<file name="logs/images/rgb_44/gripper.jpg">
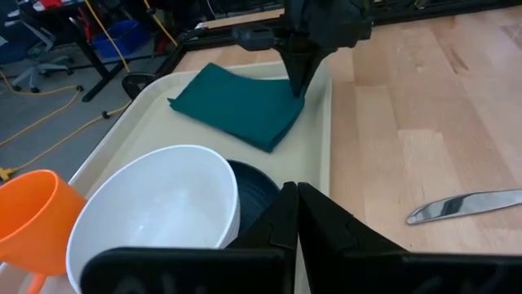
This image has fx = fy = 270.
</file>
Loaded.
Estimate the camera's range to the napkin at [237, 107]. 42.2 centimetres
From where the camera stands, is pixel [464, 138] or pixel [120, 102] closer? pixel [464, 138]
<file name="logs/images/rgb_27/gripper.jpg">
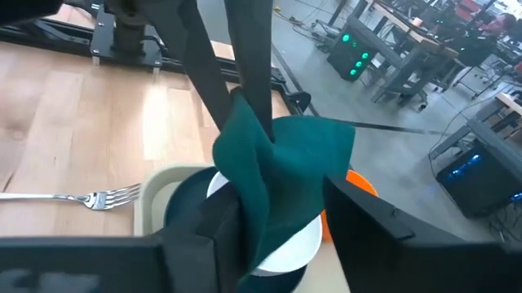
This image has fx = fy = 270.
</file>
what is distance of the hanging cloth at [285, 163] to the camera 10.1 centimetres
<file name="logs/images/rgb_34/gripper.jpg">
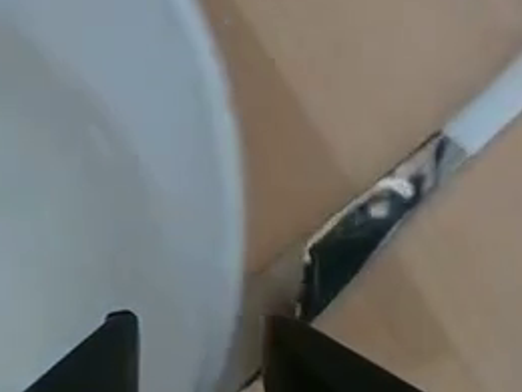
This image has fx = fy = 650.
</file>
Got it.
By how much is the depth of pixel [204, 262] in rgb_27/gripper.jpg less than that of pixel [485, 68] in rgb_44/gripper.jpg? 31.8 centimetres
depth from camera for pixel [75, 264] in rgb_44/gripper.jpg 20.2 centimetres
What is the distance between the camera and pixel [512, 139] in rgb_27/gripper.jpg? 253.0 centimetres
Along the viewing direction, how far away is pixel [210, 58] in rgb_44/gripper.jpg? 59.5 centimetres
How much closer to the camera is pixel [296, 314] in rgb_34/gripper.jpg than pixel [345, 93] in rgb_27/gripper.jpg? 296.1 centimetres
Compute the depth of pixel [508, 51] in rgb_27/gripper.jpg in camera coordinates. 333.2 centimetres
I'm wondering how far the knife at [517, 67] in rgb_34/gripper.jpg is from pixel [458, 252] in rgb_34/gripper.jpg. 4.3 centimetres
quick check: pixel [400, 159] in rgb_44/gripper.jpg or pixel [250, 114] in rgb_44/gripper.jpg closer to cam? pixel [400, 159] in rgb_44/gripper.jpg
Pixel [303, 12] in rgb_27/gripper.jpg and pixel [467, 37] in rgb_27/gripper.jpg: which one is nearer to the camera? pixel [467, 37] in rgb_27/gripper.jpg
